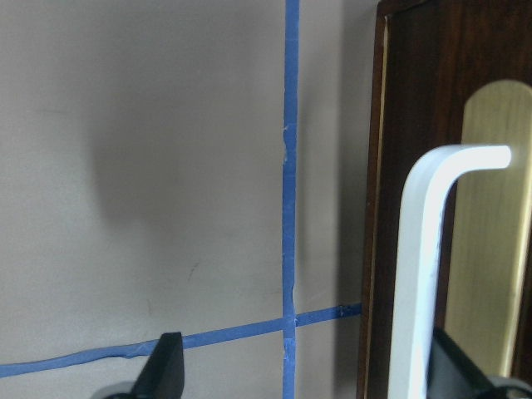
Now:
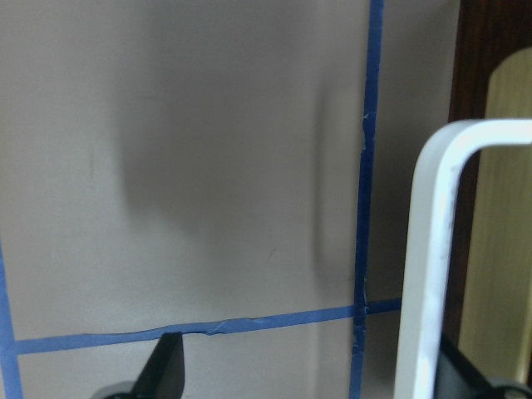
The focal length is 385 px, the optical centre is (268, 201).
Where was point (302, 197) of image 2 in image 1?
[223, 211]
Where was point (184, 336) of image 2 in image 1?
[101, 361]
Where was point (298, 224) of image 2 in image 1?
[220, 238]
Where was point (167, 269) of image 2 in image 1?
[78, 292]
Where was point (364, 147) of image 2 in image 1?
[286, 159]
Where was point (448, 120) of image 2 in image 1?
[370, 128]
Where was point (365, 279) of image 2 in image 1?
[293, 291]
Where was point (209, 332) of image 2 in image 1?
[127, 355]
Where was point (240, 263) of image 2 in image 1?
[159, 281]
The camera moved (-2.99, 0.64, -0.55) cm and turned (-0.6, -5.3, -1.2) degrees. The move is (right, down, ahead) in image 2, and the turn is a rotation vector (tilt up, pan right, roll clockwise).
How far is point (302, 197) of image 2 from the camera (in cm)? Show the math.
Match in image 1: (223, 211)
Lens distortion: small
Without the rotation = (223, 211) rotated by (0.6, 5.3, 1.2) degrees = (259, 206)
Disparity in x = 259 - 302 = -43 px
Pixels from centre = 259 - 268 = -9 px
Depth = (focal length * move right - pixels from centre * move ahead) / disparity = (385 * (-2.99) - (-9) * (-0.55)) / (-43) = (-1151.15 - 4.95) / (-43) = -1156.1 / (-43) = 26.9 cm
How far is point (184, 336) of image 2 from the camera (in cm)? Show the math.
Match in image 1: (101, 361)
Lens distortion: small
Without the rotation = (101, 361) rotated by (0.6, 5.3, 1.2) degrees = (139, 348)
Disparity in x = 139 - 184 = -45 px
Pixels from centre = 139 - 268 = -129 px
Depth = (focal length * move right - pixels from centre * move ahead) / disparity = (385 * (-2.99) - (-129) * (-0.55)) / (-45) = (-1151.15 - 70.95) / (-45) = -1222.1 / (-45) = 27.2 cm
